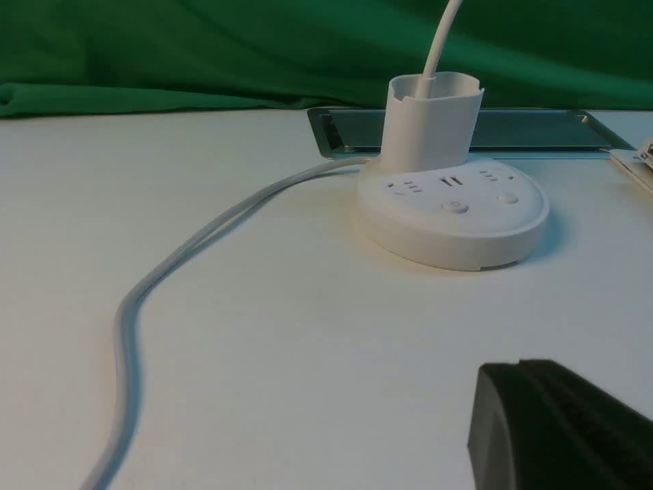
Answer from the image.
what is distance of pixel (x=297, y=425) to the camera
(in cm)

29.6 centimeters

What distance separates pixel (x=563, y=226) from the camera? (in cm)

46.5 centimeters

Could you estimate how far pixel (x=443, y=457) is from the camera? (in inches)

11.3 inches

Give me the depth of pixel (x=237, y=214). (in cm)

45.3 centimeters

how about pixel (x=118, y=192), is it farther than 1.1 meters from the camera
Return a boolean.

false

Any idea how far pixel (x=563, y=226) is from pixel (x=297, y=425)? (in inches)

10.7 inches

